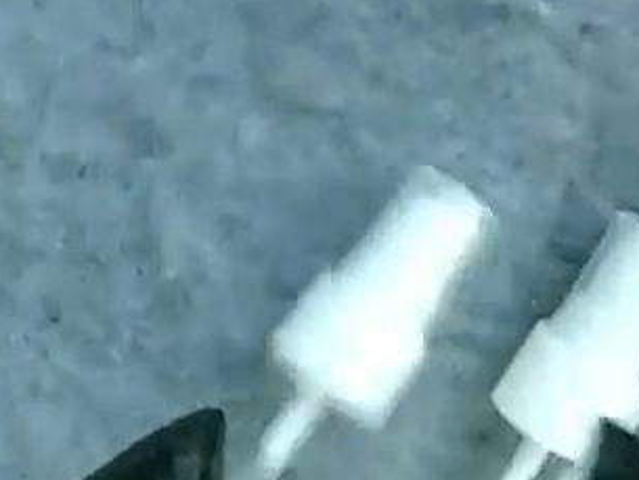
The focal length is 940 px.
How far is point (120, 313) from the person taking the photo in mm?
179

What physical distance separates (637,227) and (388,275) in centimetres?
4.2

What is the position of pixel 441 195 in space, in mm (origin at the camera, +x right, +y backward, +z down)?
(22, -167, -8)

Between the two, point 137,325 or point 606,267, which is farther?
point 137,325

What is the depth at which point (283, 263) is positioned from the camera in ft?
0.576

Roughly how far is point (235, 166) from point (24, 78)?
0.041m

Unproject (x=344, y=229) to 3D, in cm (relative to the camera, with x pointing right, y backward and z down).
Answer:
(0.5, -17.4, -0.2)

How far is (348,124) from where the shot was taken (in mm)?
171

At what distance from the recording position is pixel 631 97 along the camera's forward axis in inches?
6.61

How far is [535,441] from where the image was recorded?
0.165 m

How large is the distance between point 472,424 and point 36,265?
3.46 inches

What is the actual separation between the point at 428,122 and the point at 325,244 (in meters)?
0.029

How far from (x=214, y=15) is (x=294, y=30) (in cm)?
1.4

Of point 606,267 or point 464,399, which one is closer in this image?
point 606,267

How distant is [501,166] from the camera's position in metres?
0.171

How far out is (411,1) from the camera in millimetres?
167

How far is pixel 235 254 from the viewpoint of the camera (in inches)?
6.92

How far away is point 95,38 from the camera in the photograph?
17.0 cm

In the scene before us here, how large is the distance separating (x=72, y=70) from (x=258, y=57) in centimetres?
3.4

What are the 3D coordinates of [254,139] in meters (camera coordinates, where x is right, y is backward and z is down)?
(-0.012, -0.172, -0.018)
